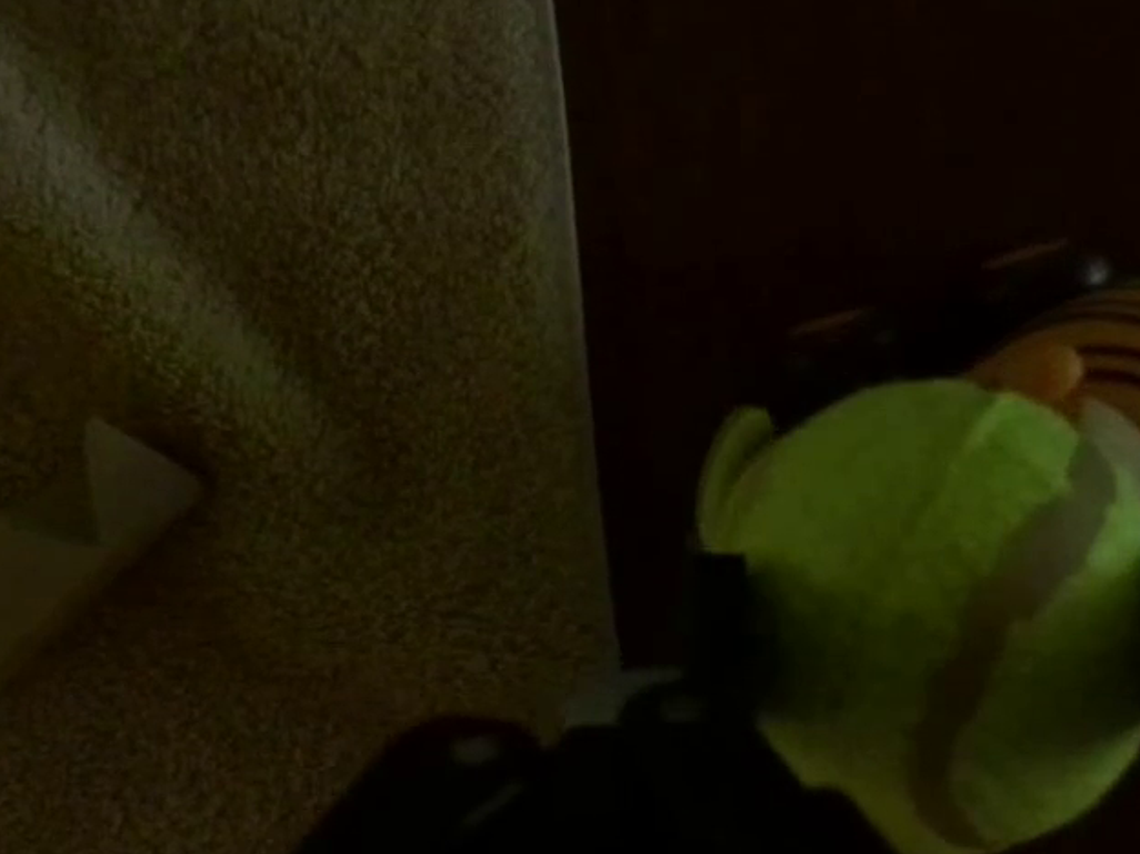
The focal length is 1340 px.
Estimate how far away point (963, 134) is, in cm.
28.5
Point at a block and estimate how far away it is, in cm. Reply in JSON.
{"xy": [59, 542], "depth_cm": 25.3}
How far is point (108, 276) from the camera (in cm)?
26.1
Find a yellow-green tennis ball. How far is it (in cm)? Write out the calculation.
Location: (942, 524)
Endpoints: (908, 383), (993, 851)
Size in the image = √((993 - 908)² + (851 - 383)²) = 476 px
Real size ≈ 6.0 cm
Depth = focal length × real size / size in the image = 1340 × 6.0 / 476 = 16.9 cm
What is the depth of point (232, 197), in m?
0.268
